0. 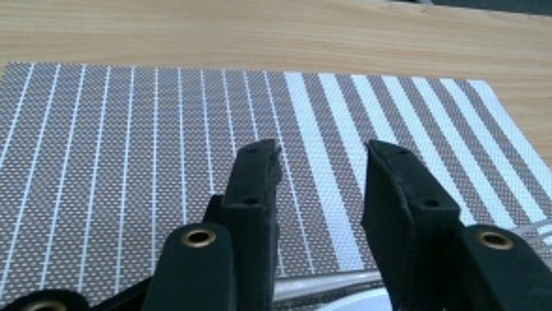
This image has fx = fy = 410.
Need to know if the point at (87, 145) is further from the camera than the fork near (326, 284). yes
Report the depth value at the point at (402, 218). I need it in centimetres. 7.7 cm
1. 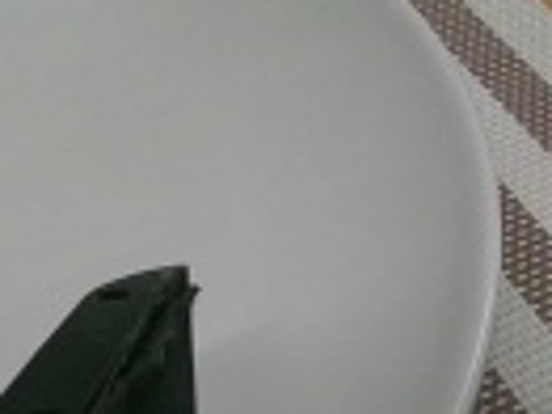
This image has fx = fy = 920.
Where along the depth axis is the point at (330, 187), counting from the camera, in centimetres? 14.8 cm
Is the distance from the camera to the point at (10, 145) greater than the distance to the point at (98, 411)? yes
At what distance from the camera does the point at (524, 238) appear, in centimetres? 14.8 cm
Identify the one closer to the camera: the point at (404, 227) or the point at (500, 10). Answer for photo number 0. the point at (404, 227)
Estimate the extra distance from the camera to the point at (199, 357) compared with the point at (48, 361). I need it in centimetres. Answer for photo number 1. 5.3 cm
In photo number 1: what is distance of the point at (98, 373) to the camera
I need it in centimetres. 7.5 cm
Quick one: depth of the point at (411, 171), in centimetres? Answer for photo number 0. 8.6 cm
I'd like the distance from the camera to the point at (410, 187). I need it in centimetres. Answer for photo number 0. 8.0 cm
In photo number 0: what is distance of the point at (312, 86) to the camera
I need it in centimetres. 25.1 cm
